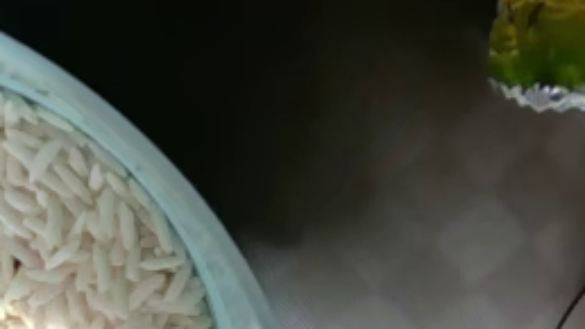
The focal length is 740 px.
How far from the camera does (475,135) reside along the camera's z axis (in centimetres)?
11.9

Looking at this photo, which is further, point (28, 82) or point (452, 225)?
point (452, 225)

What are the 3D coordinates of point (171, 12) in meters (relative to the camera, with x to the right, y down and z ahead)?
(-0.018, -0.022, 0.108)

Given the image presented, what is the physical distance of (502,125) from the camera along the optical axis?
0.119 meters

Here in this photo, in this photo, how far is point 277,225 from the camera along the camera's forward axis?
0.117 meters

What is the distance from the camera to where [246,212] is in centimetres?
11.6

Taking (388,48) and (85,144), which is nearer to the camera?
(85,144)

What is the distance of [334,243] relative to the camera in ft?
0.392

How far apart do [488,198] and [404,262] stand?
0.017 m

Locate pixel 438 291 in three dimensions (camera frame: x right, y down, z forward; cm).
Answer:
(2.4, 2.1, 12.4)

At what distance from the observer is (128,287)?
3.86 inches

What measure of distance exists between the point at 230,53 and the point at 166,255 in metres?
0.032

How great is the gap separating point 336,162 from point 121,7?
4.0 cm

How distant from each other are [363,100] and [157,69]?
32 millimetres

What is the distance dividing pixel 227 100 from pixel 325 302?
37 mm

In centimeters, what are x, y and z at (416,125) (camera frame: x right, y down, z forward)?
(2.0, -0.6, 11.7)

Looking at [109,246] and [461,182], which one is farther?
[461,182]

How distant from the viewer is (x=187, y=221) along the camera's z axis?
0.097 m

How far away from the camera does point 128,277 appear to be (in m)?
0.098

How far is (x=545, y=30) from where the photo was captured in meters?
0.080
